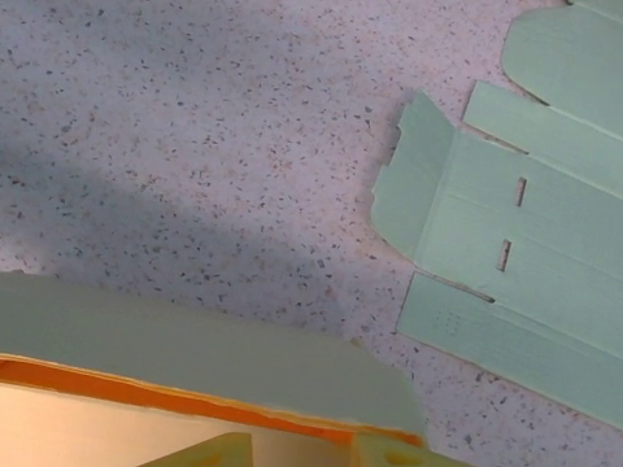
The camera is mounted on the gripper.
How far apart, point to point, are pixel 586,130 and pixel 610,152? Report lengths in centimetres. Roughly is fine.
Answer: 2 cm
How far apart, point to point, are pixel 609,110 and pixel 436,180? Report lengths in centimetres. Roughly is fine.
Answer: 14 cm
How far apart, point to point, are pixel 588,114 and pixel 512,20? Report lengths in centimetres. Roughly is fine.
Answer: 9 cm
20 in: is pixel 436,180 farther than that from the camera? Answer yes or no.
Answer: no
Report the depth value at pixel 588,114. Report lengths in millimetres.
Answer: 341 mm
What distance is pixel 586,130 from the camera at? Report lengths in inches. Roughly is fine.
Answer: 13 in
